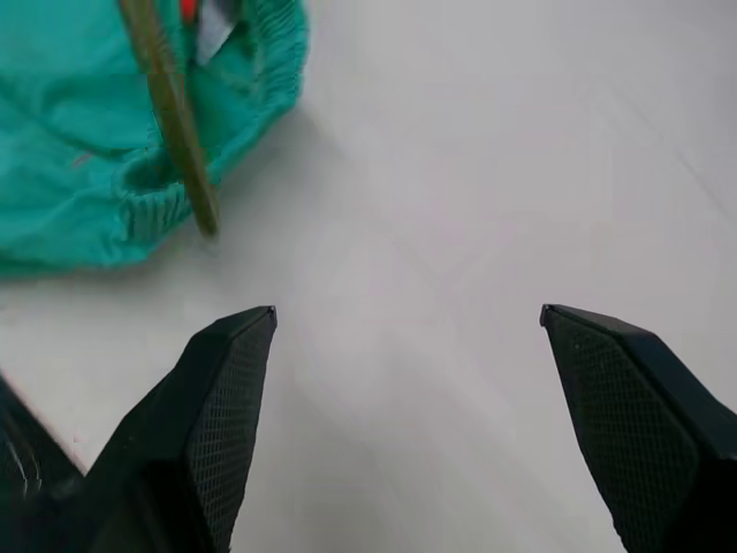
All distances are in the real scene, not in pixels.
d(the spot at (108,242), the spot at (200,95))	72 millimetres
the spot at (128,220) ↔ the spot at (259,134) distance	56 millimetres
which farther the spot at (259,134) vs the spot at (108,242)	The spot at (259,134)
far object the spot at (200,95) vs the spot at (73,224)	The spot at (200,95)
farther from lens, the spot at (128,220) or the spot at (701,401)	The spot at (128,220)
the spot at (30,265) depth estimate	142 millimetres
